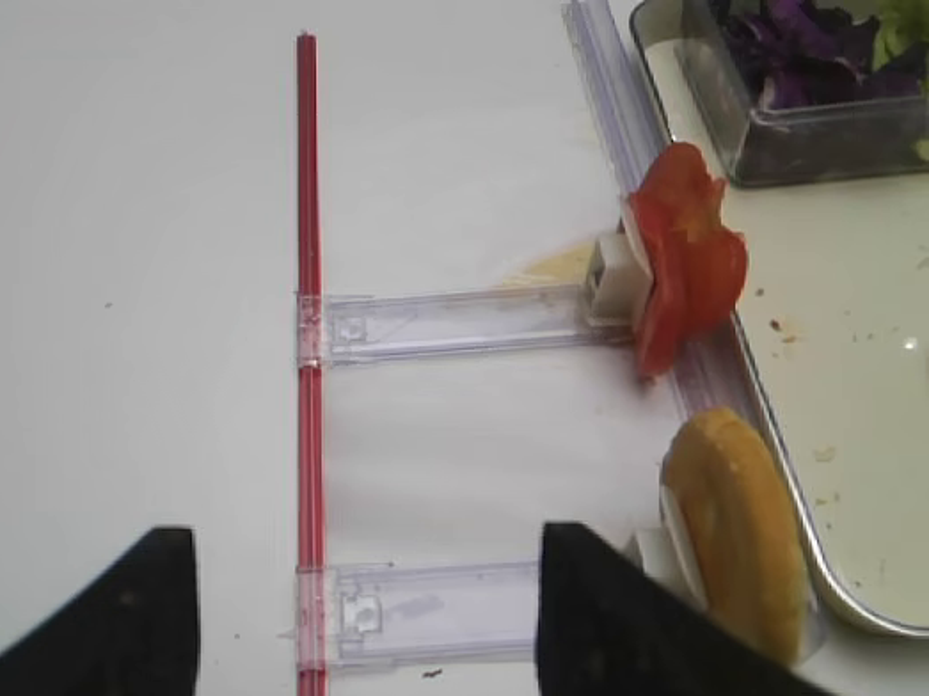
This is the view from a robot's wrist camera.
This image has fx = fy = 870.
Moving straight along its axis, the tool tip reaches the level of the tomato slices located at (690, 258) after 24.7 cm.
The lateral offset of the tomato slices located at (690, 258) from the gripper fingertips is 13.5 cm right.
